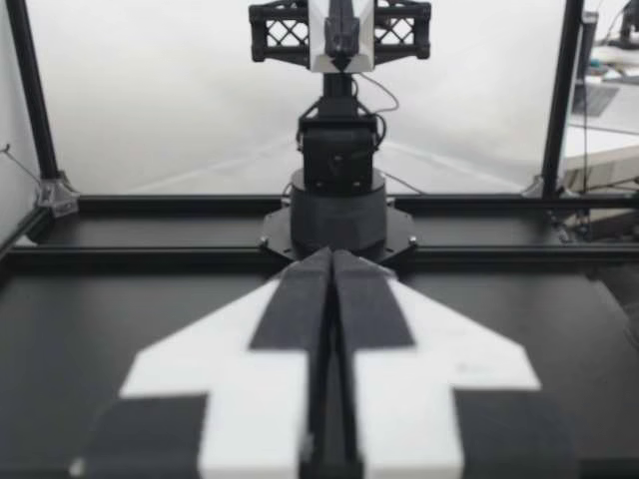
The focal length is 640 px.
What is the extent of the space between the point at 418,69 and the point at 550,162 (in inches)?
9.29

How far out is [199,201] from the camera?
0.923 meters

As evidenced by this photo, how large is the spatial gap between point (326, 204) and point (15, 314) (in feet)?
1.177

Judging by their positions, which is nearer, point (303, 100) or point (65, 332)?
point (65, 332)

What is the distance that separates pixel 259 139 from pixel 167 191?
17.2 centimetres

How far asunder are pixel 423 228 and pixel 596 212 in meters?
0.273

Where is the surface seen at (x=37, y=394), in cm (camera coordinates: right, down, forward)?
(-27.1, 14.3, 57.0)

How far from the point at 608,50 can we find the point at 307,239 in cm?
146.9

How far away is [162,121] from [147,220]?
7.04 inches

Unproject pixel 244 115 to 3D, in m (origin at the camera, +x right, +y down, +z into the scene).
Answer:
(-0.154, -0.196, 1.031)

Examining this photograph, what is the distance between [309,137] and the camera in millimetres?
697

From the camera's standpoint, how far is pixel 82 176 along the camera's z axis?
0.976 m

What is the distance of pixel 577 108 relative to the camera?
130.9 centimetres

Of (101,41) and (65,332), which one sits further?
(101,41)

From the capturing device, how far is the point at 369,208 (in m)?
0.739

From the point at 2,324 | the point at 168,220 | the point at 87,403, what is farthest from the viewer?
the point at 168,220

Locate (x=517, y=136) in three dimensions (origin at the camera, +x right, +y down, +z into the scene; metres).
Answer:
(0.265, -0.149, 0.947)

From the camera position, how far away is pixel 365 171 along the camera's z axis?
721 millimetres

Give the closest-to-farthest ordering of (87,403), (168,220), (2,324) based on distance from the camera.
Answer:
(87,403) → (2,324) → (168,220)

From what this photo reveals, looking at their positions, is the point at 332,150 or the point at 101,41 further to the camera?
the point at 101,41

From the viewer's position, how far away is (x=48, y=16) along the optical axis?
0.870m

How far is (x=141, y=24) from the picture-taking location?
3.012 feet

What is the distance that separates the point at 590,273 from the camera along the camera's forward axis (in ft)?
2.460
